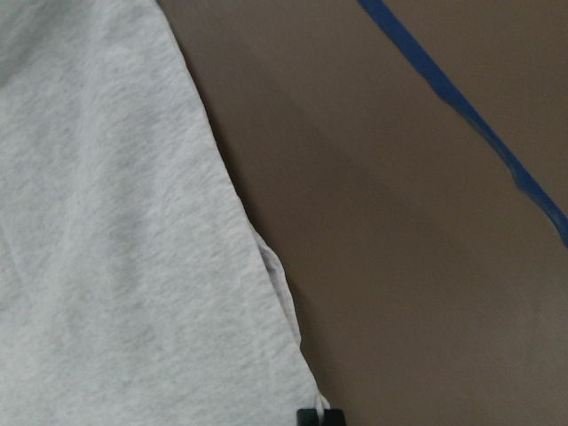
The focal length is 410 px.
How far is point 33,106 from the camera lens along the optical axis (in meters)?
0.22

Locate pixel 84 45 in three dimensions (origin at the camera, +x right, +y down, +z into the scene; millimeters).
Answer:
(-106, -88, 217)

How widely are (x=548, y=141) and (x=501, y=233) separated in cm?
5.5

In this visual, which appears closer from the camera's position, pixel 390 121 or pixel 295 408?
pixel 295 408

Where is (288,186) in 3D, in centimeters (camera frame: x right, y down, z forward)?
(0.2, -1.4, 22.5)

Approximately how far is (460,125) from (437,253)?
70 mm

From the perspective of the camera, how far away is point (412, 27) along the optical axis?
0.706 ft

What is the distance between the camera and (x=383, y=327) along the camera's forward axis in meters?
0.23

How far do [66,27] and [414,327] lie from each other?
0.25m

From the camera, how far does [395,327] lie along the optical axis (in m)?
0.23

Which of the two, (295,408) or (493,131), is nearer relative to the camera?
(295,408)

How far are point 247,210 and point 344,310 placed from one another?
0.08m

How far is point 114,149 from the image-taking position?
211 mm

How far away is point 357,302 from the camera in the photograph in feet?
0.76

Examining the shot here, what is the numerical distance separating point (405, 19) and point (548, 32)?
7.6cm

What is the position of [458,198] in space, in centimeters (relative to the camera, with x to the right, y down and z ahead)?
(9.4, -0.7, 22.2)

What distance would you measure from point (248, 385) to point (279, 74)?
0.16 metres

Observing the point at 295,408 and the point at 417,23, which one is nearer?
the point at 295,408

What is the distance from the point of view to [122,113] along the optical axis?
8.37 inches

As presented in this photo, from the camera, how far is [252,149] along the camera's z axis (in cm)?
22.3

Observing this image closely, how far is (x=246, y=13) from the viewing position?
217 millimetres
